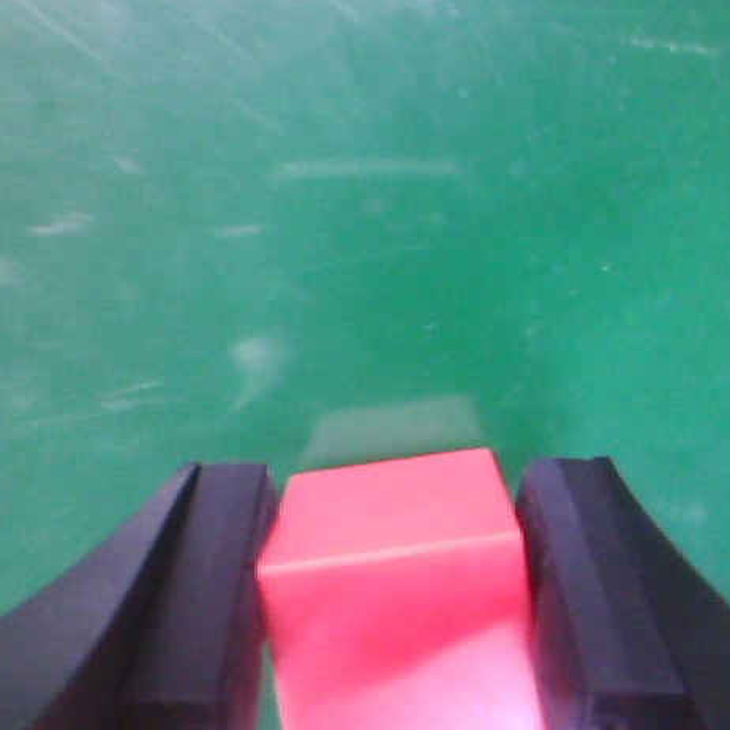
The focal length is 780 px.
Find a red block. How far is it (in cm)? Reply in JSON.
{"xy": [394, 587], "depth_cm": 10.3}
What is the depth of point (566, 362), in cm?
14.8
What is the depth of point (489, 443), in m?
0.151
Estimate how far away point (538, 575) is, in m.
0.100
